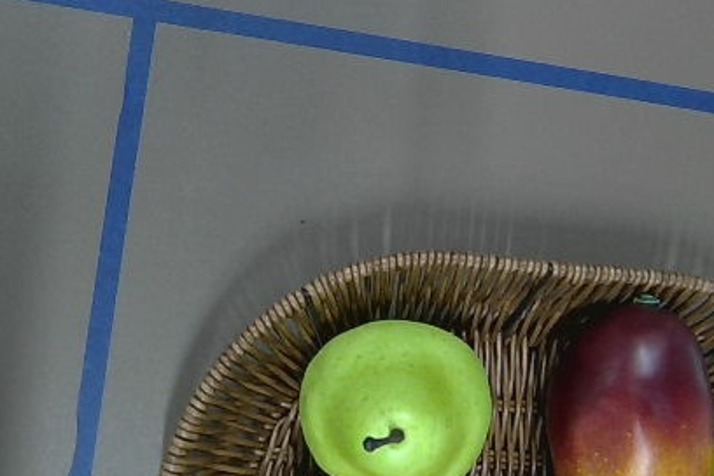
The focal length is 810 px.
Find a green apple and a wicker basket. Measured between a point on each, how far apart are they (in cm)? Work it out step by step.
Green apple: at (394, 396), depth ≈ 28.7 cm
Wicker basket: at (238, 473), depth ≈ 34.3 cm
Offset in the image plane ≈ 7.4 cm
Depth offset = 34.3 − 28.7 = 5.6 cm
Total distance = √(offset in the image plane² + depth offset²) = √(7.4² + 5.6²) = 9.3 cm
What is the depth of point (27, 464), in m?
0.346
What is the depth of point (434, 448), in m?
0.285
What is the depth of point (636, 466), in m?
0.318
